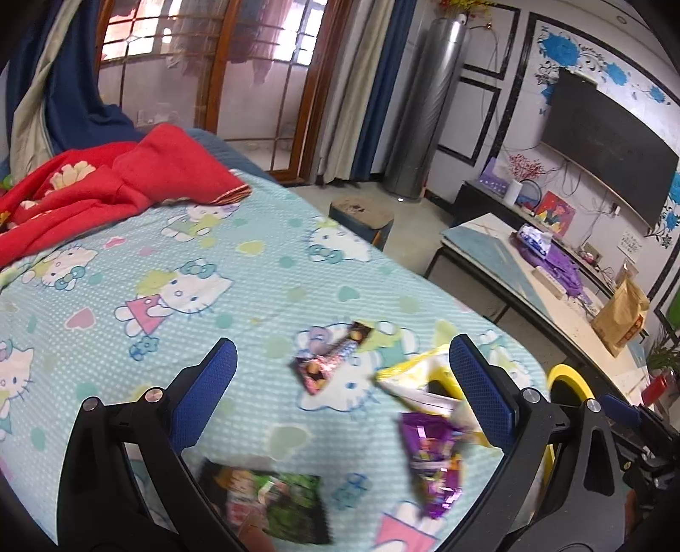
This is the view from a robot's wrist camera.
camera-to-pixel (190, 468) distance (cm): 10.9
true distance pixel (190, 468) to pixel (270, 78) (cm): 196.6
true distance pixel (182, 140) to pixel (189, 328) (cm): 28.9
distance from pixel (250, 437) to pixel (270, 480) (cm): 3.6
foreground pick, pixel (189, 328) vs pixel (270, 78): pixel (189, 328)
